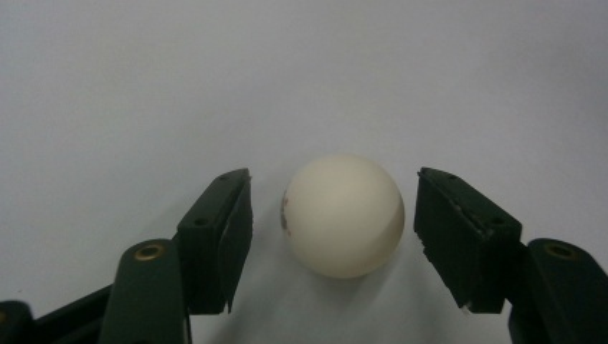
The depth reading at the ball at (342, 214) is 87 mm.
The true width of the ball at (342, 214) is 37 mm.
